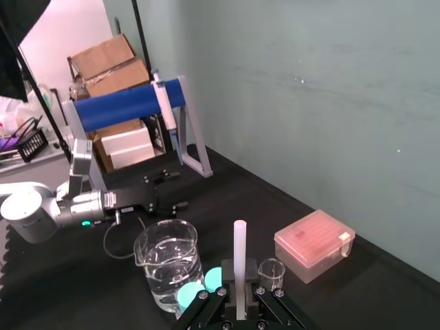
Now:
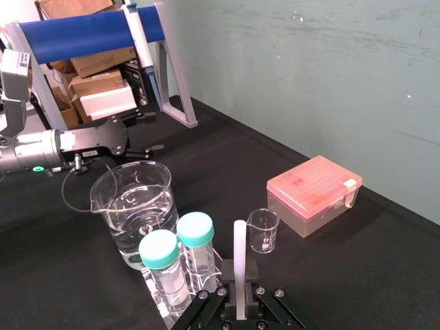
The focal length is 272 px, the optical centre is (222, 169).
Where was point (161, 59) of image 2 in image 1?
[181, 118]
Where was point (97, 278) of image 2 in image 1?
[133, 318]
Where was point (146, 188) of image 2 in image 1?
[176, 241]
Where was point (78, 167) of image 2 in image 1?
[118, 222]
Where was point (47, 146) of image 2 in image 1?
[95, 204]
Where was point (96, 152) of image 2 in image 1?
[132, 209]
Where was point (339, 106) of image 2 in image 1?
[339, 156]
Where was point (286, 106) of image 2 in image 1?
[292, 153]
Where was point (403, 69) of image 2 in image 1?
[391, 128]
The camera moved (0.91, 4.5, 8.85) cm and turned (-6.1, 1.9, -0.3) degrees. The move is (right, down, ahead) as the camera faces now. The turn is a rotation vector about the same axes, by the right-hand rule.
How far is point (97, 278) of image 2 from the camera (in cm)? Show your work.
Same point in image 1: (133, 318)
Lens distortion: small
Without the rotation = (133, 318) rotated by (6.1, -1.9, 0.3) degrees = (127, 283)
Shift in x = 127 − 97 = 30 px
Pixels from centre = 127 − 222 = -95 px
Depth = (focal length × move right − pixels from centre × move ahead) ÷ shift = (272 × 0.91 − (-95) × 8.85) ÷ 30 = (247.52 − (-840.75)) ÷ 30 = 1088.27 ÷ 30 = 36.3 cm
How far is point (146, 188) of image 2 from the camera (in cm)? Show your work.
Same point in image 1: (176, 241)
Lens distortion: small
Without the rotation = (176, 241) rotated by (6.1, -1.9, 0.3) degrees = (167, 211)
Shift in y = 211 − 188 = 23 px
Pixels from centre = 211 − 169 = 42 px
Depth = (focal length × move down − pixels from centre × move ahead) ÷ shift = (272 × 4.5 − 42 × 8.85) ÷ 23 = (1224 − 371.7) ÷ 23 = 852.3 ÷ 23 = 37.1 cm
